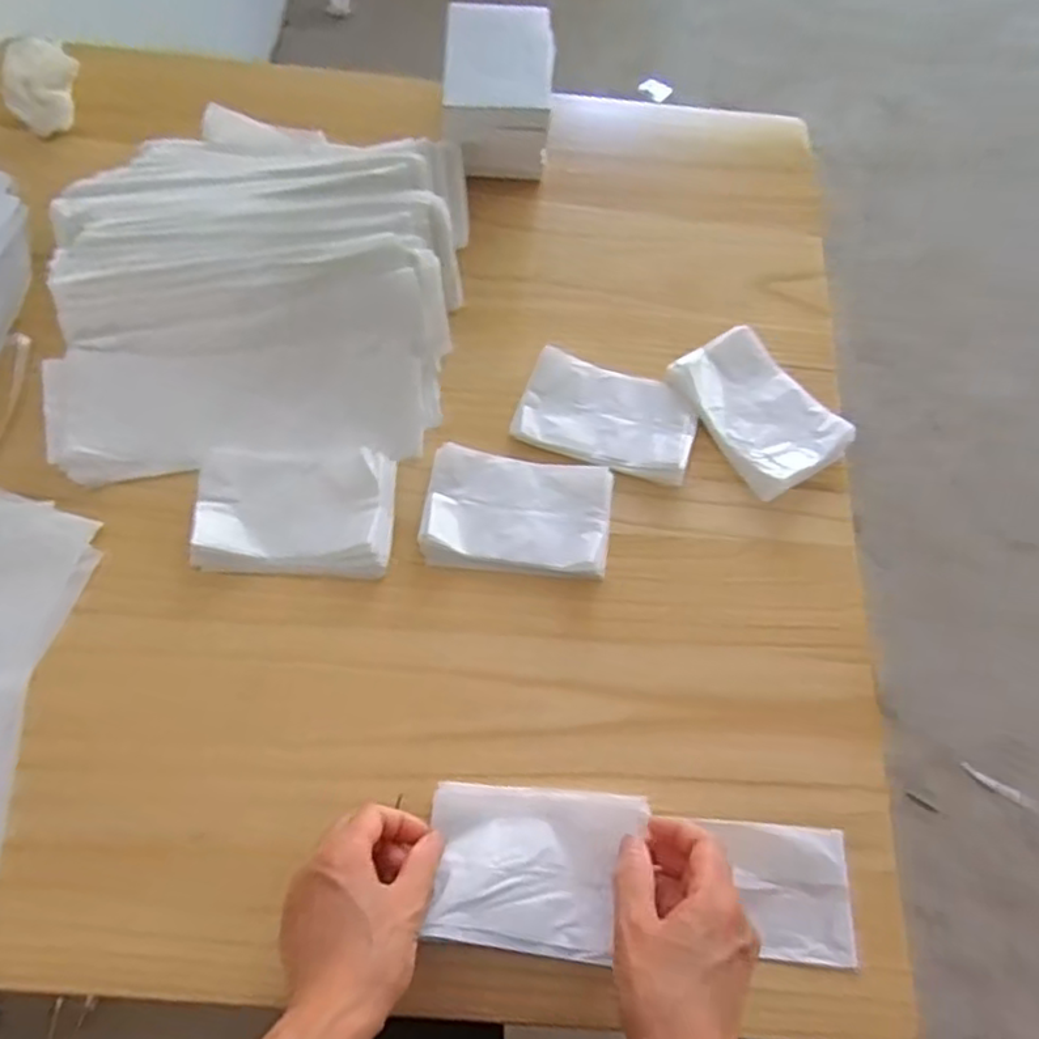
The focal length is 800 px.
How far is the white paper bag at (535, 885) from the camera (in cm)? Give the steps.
Edge pixels: (433, 797), (647, 822)
Real size: about 12.4 cm
Apparent size = sqrt((647 - 433)^2 + (822 - 797)^2) = 215 px
Distance = focal length * real size / apparent size = 800 * 12.4 / 215 = 46.1 cm
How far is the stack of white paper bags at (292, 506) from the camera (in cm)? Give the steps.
Edge pixels: (193, 509), (395, 516)
Real size: about 14.1 cm
Apparent size = sqrt((395 - 193)^2 + (516 - 509)^2) = 202 px
Distance = focal length * real size / apparent size = 800 * 14.1 / 202 = 55.8 cm
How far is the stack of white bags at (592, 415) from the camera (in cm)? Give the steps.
Edge pixels: (524, 390), (693, 444)
Real size: about 13.4 cm
Apparent size = sqrt((693 - 524)^2 + (444 - 390)^2) = 177 px
Distance = focal length * real size / apparent size = 800 * 13.4 / 177 = 60.6 cm
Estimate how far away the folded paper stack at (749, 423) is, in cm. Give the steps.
Edge pixels: (714, 338), (814, 475)
Real size: about 13.0 cm
Apparent size = sqrt((814 - 714)^2 + (475 - 338)^2) = 170 px
Distance = focal length * real size / apparent size = 800 * 13.0 / 170 = 61.2 cm
